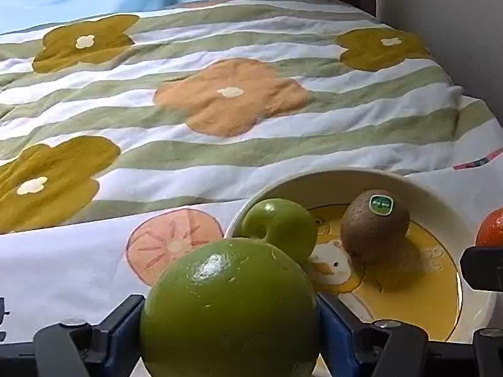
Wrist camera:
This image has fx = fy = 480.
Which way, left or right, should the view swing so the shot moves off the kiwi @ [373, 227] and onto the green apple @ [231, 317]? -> left
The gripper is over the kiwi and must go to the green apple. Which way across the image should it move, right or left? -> left
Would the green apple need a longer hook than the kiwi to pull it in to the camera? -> no
